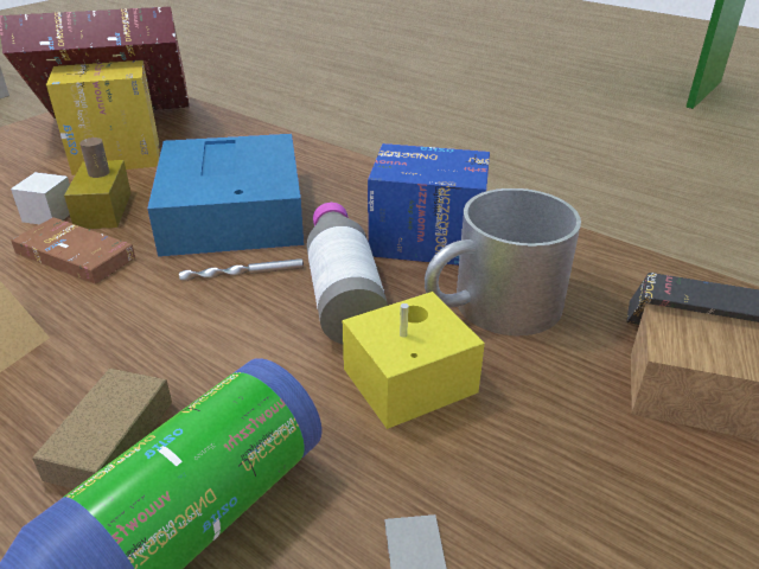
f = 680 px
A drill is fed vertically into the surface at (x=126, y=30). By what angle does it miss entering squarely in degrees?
49
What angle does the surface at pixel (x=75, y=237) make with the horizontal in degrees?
0
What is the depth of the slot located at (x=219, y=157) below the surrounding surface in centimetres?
0.4
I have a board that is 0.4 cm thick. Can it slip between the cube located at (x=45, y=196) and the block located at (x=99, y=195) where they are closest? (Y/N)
Y
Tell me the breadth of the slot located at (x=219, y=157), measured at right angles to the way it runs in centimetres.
3.0
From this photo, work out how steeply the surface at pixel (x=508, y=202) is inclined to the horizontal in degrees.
90
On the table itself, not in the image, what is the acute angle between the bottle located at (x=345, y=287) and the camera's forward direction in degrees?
11
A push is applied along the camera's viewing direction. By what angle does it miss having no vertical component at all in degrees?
35
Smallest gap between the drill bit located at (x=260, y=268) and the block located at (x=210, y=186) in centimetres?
3.1
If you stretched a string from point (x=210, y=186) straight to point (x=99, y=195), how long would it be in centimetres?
10.3
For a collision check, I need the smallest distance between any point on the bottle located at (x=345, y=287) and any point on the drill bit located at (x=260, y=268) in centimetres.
1.0
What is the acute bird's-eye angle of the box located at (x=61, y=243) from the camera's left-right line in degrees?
28
